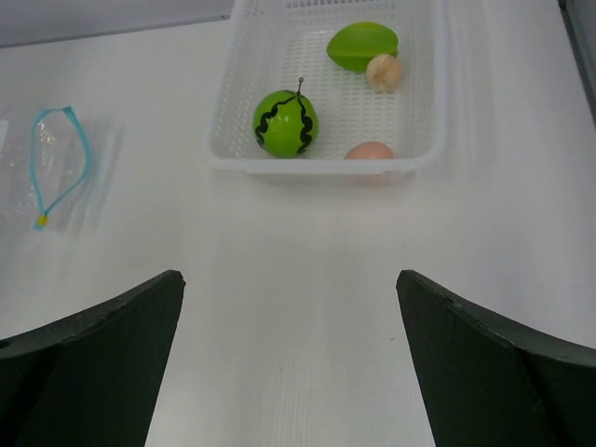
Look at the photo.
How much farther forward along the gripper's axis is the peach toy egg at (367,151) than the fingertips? 10.1 inches
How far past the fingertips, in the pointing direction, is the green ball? 11.3 inches
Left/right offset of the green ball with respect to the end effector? 0.4 inches left
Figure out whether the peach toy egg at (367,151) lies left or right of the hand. right
